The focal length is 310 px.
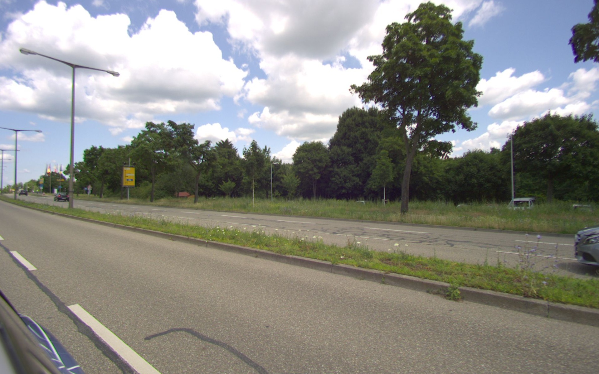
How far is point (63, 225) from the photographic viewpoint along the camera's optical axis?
1466cm

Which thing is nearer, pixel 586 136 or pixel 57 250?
pixel 57 250

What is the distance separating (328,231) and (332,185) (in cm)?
3333

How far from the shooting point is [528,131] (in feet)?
92.6

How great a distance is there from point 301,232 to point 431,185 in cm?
3123

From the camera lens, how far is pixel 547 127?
2678 cm

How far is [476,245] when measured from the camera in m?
9.49

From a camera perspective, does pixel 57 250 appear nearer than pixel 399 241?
Yes

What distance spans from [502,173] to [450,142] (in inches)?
914

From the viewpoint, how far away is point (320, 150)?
167 feet

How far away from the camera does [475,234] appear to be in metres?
13.0

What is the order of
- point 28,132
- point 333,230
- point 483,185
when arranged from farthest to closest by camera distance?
point 28,132
point 483,185
point 333,230

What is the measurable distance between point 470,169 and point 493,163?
2411 mm

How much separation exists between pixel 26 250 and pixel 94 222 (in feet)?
22.4

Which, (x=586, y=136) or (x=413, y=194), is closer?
(x=586, y=136)

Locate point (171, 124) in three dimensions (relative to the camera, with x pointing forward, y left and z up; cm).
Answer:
(3265, 1297, 632)

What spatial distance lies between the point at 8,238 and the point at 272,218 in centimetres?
1399

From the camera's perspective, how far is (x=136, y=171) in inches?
2064

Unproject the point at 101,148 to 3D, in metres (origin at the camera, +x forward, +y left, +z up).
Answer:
(60.18, 37.39, 7.06)

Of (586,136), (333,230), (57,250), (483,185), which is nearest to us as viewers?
(57,250)

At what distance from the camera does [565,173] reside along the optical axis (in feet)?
91.9

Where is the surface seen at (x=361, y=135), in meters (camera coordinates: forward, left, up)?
(45.44, -9.72, 7.19)

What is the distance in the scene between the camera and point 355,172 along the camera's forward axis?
44291mm
